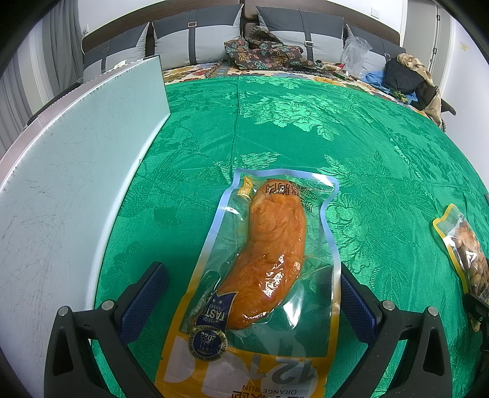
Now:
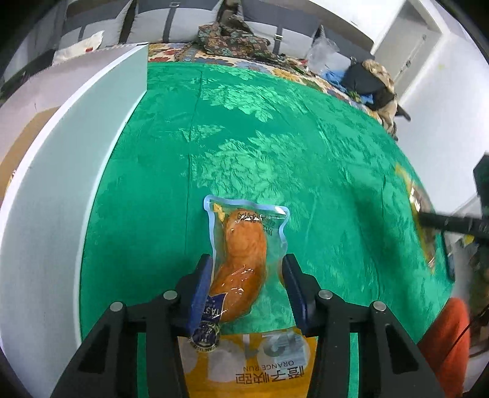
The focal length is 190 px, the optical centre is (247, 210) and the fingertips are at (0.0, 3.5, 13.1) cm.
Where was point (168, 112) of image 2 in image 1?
[198, 139]
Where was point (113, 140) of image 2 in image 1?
[124, 182]
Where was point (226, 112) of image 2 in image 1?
[279, 131]
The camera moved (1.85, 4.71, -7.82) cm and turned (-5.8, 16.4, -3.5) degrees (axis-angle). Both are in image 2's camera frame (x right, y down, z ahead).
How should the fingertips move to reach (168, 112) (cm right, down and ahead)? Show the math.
Match in image 1: (198, 139)
Lens distortion: too large to triangulate
Depth ≈ 24.6 cm
Right of the camera ≈ -12.1 cm
Down from the camera ≈ -15.1 cm
Offset = (right, down, depth) - fingertips = (-12.1, -15.1, 24.6) - (0.0, 3.5, 13.1) = (-12.1, -18.6, 11.5) cm
Is that point where the fingertips would close? no
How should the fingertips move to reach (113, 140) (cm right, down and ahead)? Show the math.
Match in image 1: (124, 182)
Lens distortion: too large to triangulate
Depth ≈ 18.2 cm
Right of the camera ≈ -16.9 cm
Down from the camera ≈ -8.8 cm
Offset = (right, down, depth) - fingertips = (-16.9, -8.8, 18.2) - (0.0, 3.5, 13.1) = (-16.9, -12.3, 5.1) cm
Is that point where the fingertips would close? no
